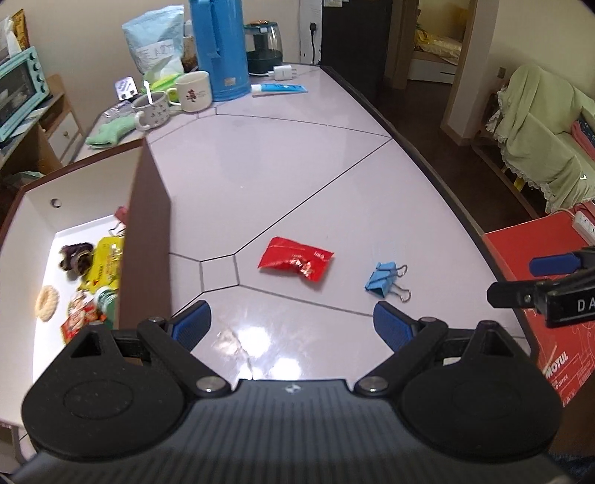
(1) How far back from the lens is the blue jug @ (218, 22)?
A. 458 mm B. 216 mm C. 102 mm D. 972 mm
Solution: A. 458 mm
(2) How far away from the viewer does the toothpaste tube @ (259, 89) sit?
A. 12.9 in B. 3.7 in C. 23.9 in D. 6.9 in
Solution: C. 23.9 in
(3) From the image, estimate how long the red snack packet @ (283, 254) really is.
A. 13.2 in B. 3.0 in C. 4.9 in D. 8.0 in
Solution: B. 3.0 in
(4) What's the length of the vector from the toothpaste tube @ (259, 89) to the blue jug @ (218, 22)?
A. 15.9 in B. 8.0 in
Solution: B. 8.0 in
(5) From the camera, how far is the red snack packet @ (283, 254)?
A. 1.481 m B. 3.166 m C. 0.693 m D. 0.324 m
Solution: D. 0.324 m
